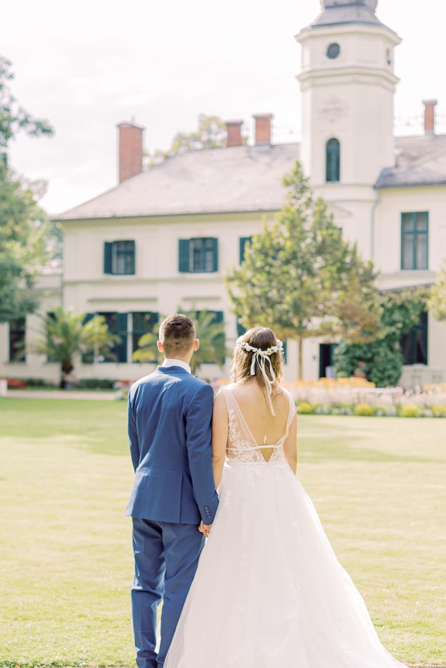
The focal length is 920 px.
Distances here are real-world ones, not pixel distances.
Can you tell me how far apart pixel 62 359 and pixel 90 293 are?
3568 mm

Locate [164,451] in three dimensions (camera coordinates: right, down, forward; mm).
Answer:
(-299, 605, 4736)

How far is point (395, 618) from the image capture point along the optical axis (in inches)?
238

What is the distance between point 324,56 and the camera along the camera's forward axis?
33039mm

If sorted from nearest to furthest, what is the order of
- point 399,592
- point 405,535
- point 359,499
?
point 399,592
point 405,535
point 359,499

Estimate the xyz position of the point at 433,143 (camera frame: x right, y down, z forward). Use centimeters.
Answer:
(857, -777, 3747)

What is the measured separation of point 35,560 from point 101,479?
4.20 meters

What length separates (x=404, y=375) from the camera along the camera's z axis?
105ft

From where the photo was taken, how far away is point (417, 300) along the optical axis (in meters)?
30.0

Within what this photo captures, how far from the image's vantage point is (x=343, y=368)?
30.3 metres

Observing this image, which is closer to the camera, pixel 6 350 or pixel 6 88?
pixel 6 88

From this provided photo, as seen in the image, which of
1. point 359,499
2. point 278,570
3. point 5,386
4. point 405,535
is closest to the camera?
point 278,570

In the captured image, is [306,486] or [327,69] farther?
[327,69]

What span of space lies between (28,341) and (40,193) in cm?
2566

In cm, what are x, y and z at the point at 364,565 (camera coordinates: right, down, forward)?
(115, 189, 751)

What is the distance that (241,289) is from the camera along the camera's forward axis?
26872mm

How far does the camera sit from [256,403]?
4.83m

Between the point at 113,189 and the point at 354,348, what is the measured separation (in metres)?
13.7

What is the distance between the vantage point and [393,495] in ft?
35.5

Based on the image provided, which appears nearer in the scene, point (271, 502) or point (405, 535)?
point (271, 502)

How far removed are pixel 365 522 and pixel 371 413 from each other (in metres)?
13.8

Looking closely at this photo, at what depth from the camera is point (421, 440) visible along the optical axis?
1669 cm

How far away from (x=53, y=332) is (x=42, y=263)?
25.3 meters
